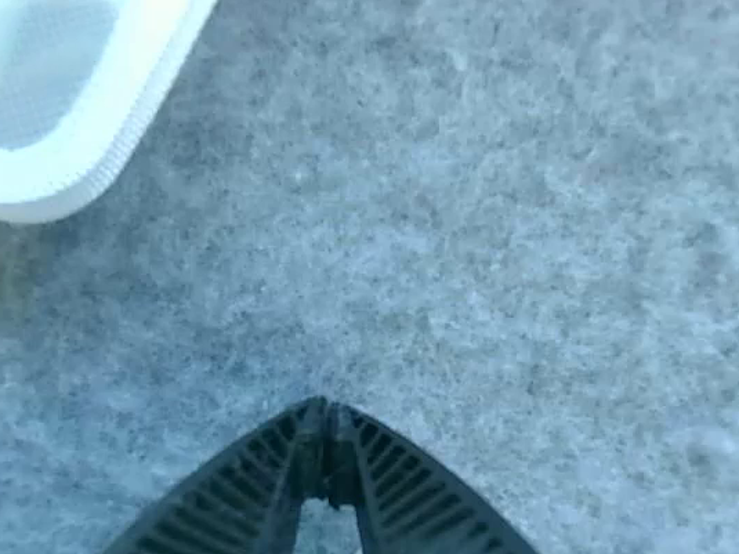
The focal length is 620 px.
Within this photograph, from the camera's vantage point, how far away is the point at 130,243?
142 millimetres

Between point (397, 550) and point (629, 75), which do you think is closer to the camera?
point (397, 550)

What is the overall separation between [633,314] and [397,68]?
7.9cm

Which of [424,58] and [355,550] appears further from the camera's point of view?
[424,58]

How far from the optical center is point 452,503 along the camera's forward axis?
0.10m

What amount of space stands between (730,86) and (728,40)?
12 mm

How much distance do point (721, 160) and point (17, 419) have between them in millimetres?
168

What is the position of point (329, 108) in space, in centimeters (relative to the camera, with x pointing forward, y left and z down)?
(14.8, 0.9, -4.0)

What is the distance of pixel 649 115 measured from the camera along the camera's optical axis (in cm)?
14.8

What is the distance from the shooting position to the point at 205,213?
0.469 ft

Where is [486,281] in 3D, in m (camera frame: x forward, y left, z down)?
(0.140, -0.026, 0.001)

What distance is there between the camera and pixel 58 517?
0.13 meters

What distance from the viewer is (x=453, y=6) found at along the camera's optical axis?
0.15 metres

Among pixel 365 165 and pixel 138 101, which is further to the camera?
pixel 365 165

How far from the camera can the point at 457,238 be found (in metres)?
0.14

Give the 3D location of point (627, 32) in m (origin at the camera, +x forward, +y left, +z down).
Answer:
(0.152, -0.062, -0.059)

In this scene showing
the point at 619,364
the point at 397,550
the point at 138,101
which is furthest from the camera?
the point at 619,364

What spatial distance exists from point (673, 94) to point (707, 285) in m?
0.05

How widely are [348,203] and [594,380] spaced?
6.7 cm

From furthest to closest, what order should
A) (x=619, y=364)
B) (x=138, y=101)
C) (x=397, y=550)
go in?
(x=619, y=364) → (x=138, y=101) → (x=397, y=550)

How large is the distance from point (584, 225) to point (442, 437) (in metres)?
0.06

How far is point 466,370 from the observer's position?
0.446ft

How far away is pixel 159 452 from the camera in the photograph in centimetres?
13.3
